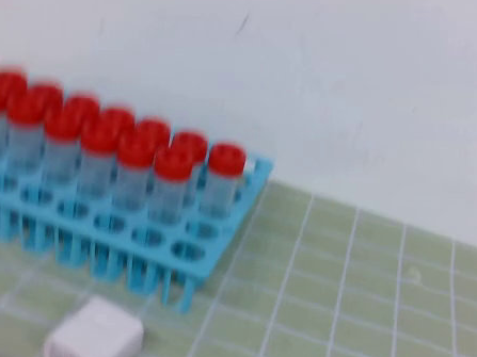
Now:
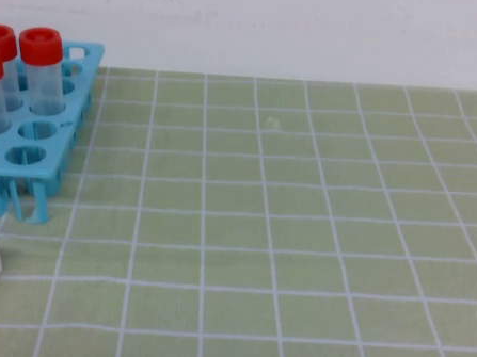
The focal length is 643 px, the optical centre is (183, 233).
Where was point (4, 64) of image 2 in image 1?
[193, 169]
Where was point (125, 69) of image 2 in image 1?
[283, 184]
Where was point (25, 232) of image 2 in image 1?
[165, 318]
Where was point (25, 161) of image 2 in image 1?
[183, 254]
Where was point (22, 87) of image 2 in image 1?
[198, 188]
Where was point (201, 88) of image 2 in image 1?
[350, 222]
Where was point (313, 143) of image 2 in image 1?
[450, 305]
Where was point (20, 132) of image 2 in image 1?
[187, 228]
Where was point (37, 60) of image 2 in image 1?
[220, 170]
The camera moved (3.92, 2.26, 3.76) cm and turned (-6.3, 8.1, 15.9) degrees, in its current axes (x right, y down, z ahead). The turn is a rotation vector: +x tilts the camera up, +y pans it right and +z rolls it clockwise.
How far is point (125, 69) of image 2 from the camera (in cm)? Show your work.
Same point in image 1: (283, 184)
Lens distortion: small
Without the rotation = (283, 184) rotated by (6.3, -8.1, -15.9) degrees = (166, 100)
Parallax in x = 166 - 125 = 41 px
Pixels from centre = 166 - 183 = -17 px
Depth = (focal length · move right - pixels from centre · move ahead) / parallax = (643 · 3.92 - (-17) · 3.76) / 41 = (2520.56 - (-63.92)) / 41 = 2584.48 / 41 = 63.0 cm
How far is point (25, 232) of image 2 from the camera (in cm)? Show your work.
Same point in image 1: (165, 318)
Lens distortion: small
Without the rotation = (165, 318) rotated by (6.3, -8.1, -15.9) degrees = (89, 262)
Parallax in x = 89 - 25 = 64 px
Pixels from centre = 89 - 183 = -94 px
Depth = (focal length · move right - pixels from centre · move ahead) / parallax = (643 · 3.92 - (-94) · 3.76) / 64 = (2520.56 - (-353.44)) / 64 = 2874 / 64 = 44.9 cm
